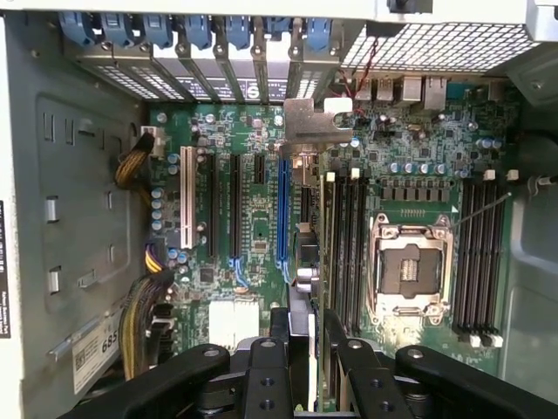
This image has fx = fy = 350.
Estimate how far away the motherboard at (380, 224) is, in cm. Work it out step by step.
Physical size ~ 31.7 cm
Edge pixels: (151, 208), (508, 233)
Apparent size = sqrt((508 - 151)**2 + (233 - 208)**2) = 358 px
Distance = focal length * physical size / apparent size = 350 * 31.7 / 358 = 31.0 cm
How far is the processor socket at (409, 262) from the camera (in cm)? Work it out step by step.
Physical size ~ 8.2 cm
Edge pixels: (408, 315), (411, 225)
Apparent size = sqrt((411 - 408)**2 + (315 - 225)**2) = 90 px
Distance = focal length * physical size / apparent size = 350 * 8.2 / 90 = 31.9 cm
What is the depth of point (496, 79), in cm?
26.9
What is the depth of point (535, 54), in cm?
21.4
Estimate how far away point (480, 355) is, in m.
0.319
